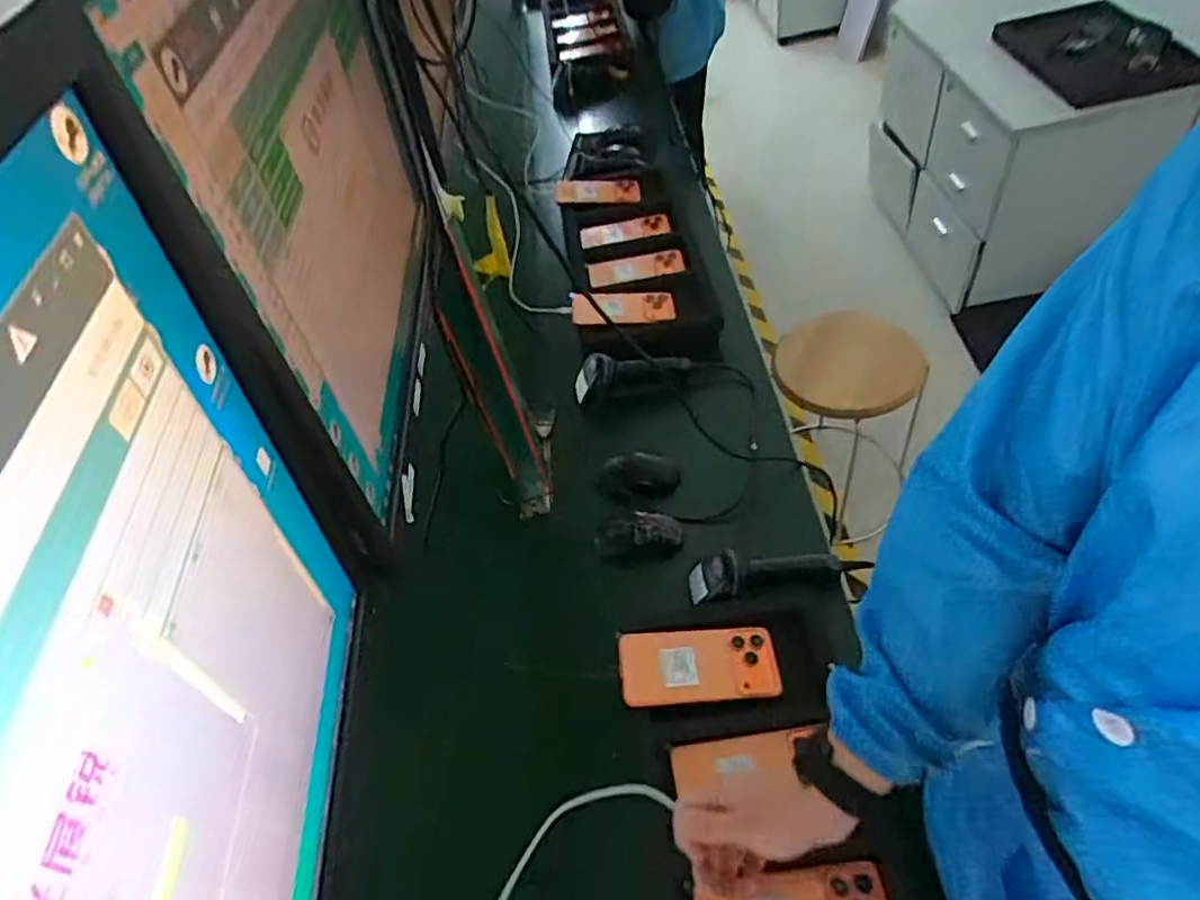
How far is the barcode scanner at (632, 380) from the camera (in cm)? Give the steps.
Opposite edges: (573, 385), (690, 360)
Real size across the view ≈ 18.0 cm
Size in the image = √((690 - 573)² + (385 - 360)²) = 120 px
Focal length ≈ 680 px
Distance from the camera = focal length × real size / size in the image = 680 × 18.0 / 120 = 102.0 cm
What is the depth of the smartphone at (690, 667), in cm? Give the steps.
Opposite edges: (618, 672), (777, 659)
Real size across the view ≈ 16.8 cm
Size in the image = √((777 - 618)² + (672 - 659)²) = 160 px
Distance from the camera = focal length × real size / size in the image = 680 × 16.8 / 160 = 71.4 cm
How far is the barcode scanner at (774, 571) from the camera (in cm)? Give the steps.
Opposite edges: (689, 595), (872, 563)
Real size across the view ≈ 21.6 cm
Size in the image = √((872 - 689)² + (595 - 563)²) = 186 px
Distance from the camera = focal length × real size / size in the image = 680 × 21.6 / 186 = 79.0 cm
